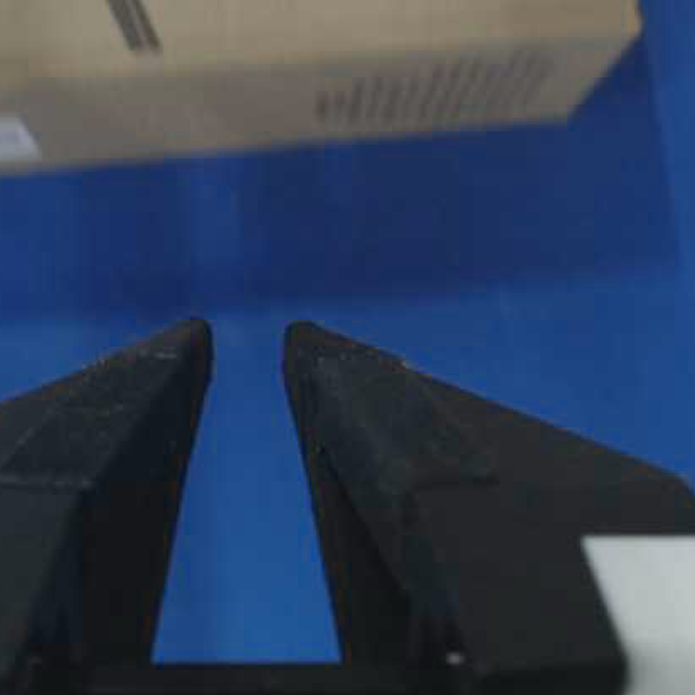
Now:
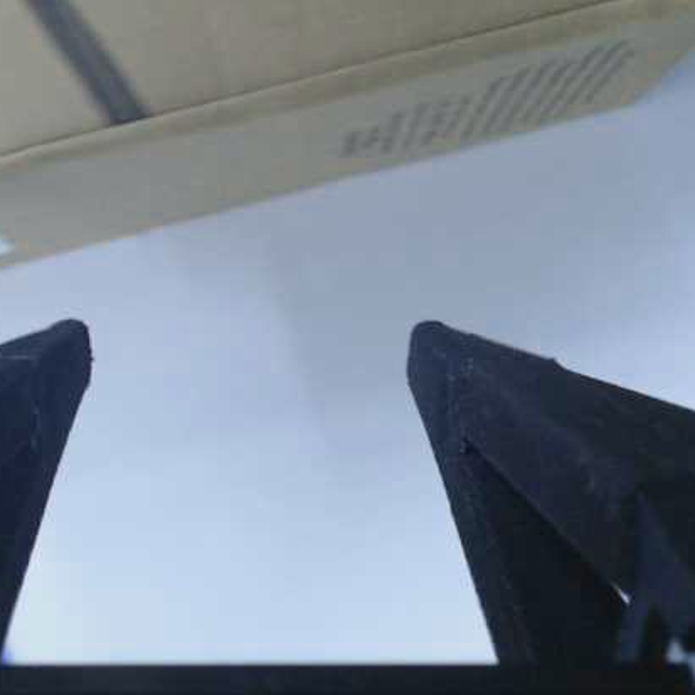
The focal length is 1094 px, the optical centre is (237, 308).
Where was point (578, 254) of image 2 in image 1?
out of view
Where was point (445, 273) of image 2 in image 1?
out of view
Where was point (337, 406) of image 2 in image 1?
out of view
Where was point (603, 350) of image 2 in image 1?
out of view
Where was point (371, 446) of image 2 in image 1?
out of view
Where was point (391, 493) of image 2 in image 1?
out of view
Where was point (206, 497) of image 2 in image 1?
out of view
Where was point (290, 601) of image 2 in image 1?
out of view
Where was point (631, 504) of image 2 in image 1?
on the gripper
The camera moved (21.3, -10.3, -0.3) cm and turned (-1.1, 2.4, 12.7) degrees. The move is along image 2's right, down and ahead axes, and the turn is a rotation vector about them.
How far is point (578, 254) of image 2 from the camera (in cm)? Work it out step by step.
Same point in image 1: out of view, so can't triangulate
Depth ~ 30.5 cm
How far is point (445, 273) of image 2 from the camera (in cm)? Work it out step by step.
Same point in image 1: out of view, so can't triangulate
Depth ~ 30.5 cm
